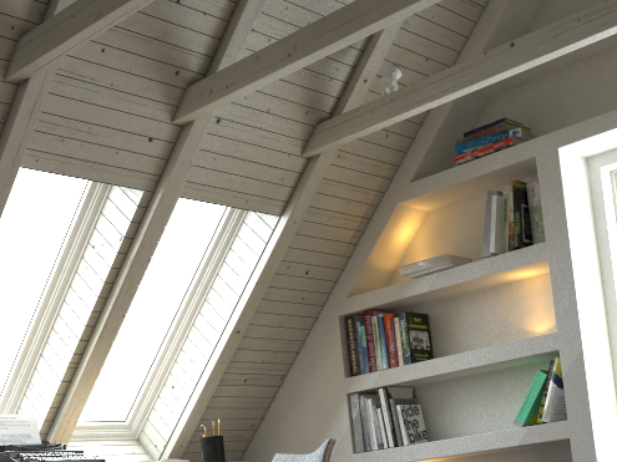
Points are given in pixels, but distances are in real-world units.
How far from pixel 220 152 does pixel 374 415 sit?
128 cm

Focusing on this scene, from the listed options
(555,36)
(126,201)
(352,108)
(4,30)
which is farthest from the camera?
(352,108)

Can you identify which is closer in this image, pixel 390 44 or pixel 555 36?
pixel 555 36

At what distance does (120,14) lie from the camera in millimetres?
2970

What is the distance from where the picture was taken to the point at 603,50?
163 inches

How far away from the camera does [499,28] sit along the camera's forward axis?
14.1ft

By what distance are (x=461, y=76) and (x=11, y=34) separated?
1384mm

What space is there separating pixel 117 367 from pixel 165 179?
1091mm

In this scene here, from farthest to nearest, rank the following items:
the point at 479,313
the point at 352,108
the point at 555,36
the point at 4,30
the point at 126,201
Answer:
the point at 479,313, the point at 352,108, the point at 126,201, the point at 555,36, the point at 4,30

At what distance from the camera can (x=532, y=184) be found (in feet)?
13.4

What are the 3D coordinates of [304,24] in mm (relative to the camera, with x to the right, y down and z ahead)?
(-7, -671, 3833)

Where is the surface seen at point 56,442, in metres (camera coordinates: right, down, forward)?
(-0.95, 0.79, 4.12)

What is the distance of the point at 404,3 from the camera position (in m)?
3.08

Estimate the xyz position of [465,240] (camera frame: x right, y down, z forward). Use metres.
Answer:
(0.64, 0.04, 4.48)

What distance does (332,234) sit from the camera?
4.48 metres

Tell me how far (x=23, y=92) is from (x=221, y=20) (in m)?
0.68

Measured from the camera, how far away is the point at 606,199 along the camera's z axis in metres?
4.08

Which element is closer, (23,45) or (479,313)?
(23,45)

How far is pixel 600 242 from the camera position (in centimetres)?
405

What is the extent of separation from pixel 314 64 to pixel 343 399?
1409 mm

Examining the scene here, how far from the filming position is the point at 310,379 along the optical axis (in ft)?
15.4

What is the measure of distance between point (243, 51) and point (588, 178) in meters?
1.37

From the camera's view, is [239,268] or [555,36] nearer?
[555,36]
